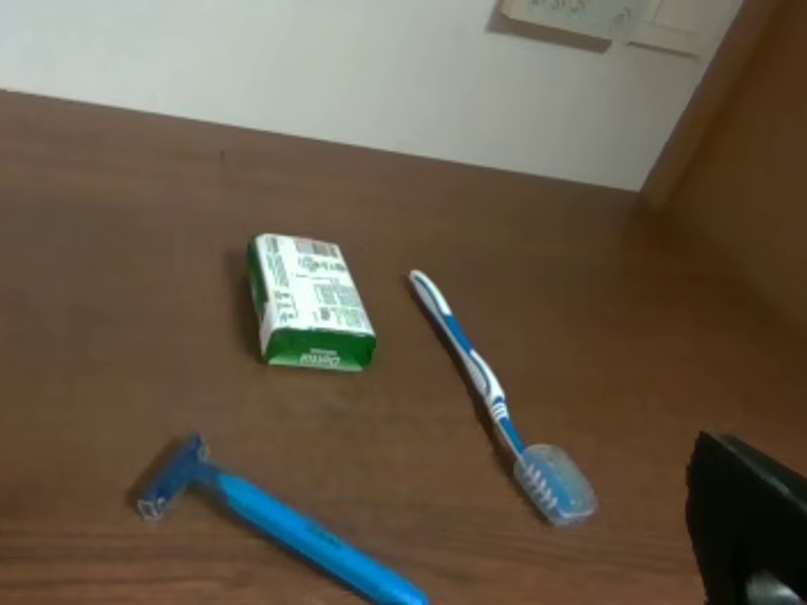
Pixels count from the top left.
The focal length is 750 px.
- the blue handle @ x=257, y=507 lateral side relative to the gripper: left
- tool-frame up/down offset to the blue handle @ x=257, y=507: down: 15.3 centimeters
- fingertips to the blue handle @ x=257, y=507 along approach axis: 14.1 centimeters
